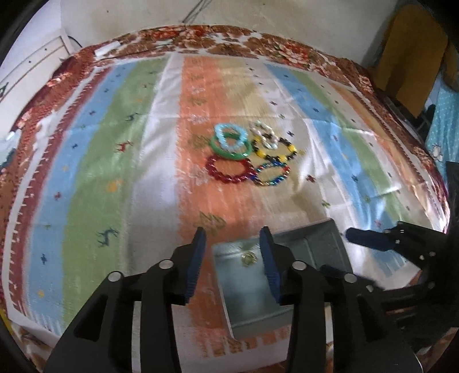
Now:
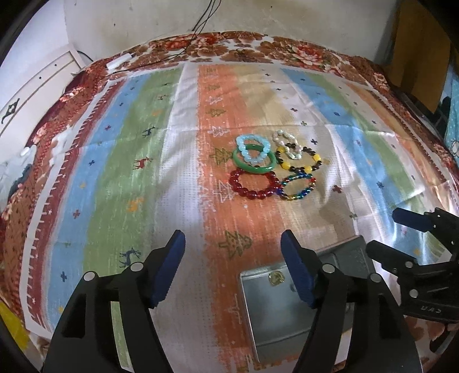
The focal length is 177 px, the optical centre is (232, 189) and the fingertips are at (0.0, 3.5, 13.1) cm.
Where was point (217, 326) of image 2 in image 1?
[191, 306]
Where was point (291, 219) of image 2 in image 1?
[264, 204]
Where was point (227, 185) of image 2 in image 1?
[203, 169]
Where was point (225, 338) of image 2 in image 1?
[199, 318]
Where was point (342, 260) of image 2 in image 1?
[314, 245]
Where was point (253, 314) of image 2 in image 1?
[227, 295]
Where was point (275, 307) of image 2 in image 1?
[248, 288]
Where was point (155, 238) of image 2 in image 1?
[133, 217]
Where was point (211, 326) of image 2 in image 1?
[186, 305]
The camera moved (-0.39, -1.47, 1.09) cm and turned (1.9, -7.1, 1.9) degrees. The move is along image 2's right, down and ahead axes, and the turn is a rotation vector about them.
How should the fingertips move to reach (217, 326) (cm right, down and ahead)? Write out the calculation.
Match in image 1: (191, 306)
Lens distortion: too large to triangulate
Depth by eye ≈ 15.3 cm
Right of the camera ≈ -1.7 cm
Down from the camera ≈ 15.3 cm
From the fingertips = (right, down, depth) - fingertips = (-1.7, 15.3, 15.3) - (0.0, 3.5, 13.1) = (-1.7, 11.8, 2.2) cm
Would closing now pinch that exact spot? no
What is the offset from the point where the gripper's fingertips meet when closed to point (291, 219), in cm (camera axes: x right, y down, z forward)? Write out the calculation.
Match in image 1: (264, 204)
Lens distortion: too large to triangulate
Depth by eye ≈ 23.5 cm
Right of the camera ≈ 8.3 cm
Down from the camera ≈ 4.3 cm
From the fingertips = (right, down, depth) - fingertips = (8.3, 4.3, 23.5) - (0.0, 3.5, 13.1) = (8.3, 0.8, 10.4) cm
Would closing now pinch that exact spot? no
